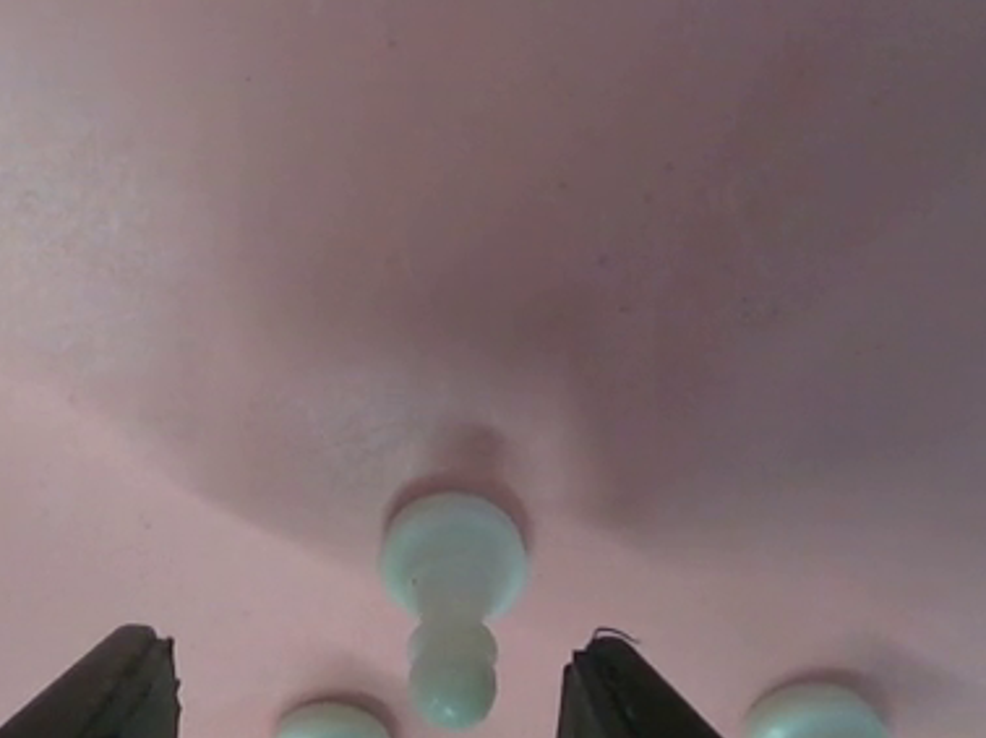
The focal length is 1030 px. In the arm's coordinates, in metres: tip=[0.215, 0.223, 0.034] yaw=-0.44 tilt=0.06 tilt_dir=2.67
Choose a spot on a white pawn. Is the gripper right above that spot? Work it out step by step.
White pawn: pixel (455, 554)
Spot straight below the gripper: (386, 603)
Error right in the image: about 0.008 m
Error up in the image: about 0.005 m
Image right, in the arm's axes = (cos(yaw), sin(yaw)) = (cos(-0.44), sin(-0.44)) = (0.905, -0.426)
Image up, in the arm's axes = (-sin(yaw), cos(yaw)) = (0.426, 0.905)
Move = error right * image right + error up * image up = 0.008 * (0.905, -0.426) + 0.005 * (0.426, 0.905) = (0.009, 0.001) m
Target = tip + move = (0.215, 0.223) + (0.009, 0.001) = (0.224, 0.224) m
Length of the move = sqrt(0.009^2 + 0.001^2) = 0.009 m
Lined up (within 0.02 m)? 0.009 < 0.02, so yes
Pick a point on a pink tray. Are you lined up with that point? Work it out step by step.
Pink tray: pixel (194, 129)
Spot straight below the gripper: (386, 603)
Error right in the image: about -0.018 m
Error up in the image: about 0.048 m
Image right, in the arm's axes = (cos(yaw), sin(yaw)) = (cos(-0.44), sin(-0.44)) = (0.905, -0.426)
Image up, in the arm's axes = (-sin(yaw), cos(yaw)) = (0.426, 0.905)
Move = error right * image right + error up * image up = -0.018 * (0.905, -0.426) + 0.048 * (0.426, 0.905) = (0.004, 0.051) m
Target = tip + move = (0.215, 0.223) + (0.004, 0.051) = (0.219, 0.274) m
Length of the move = sqrt(0.004^2 + 0.051^2) = 0.051 m
Lined up (within 0.02 m)? 0.051 >= 0.02, so no
